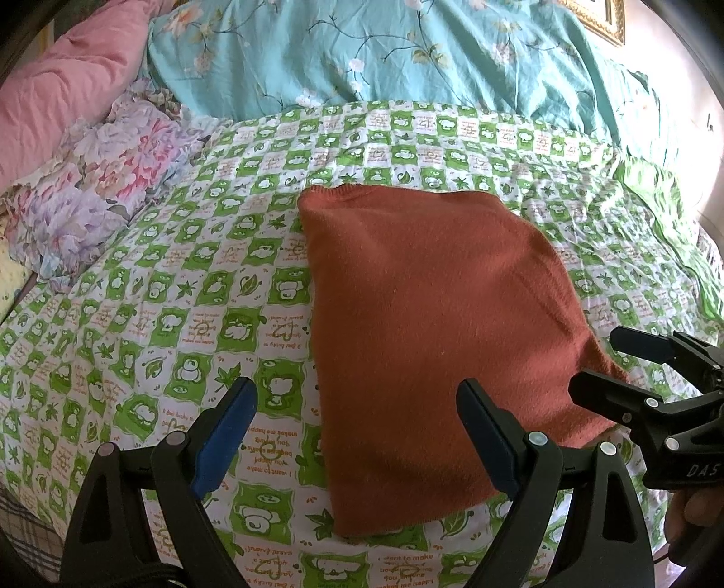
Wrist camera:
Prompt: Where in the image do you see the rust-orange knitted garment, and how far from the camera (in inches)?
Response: (434, 326), 6.7 in

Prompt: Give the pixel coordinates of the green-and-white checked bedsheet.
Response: (158, 316)

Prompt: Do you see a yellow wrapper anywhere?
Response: No.

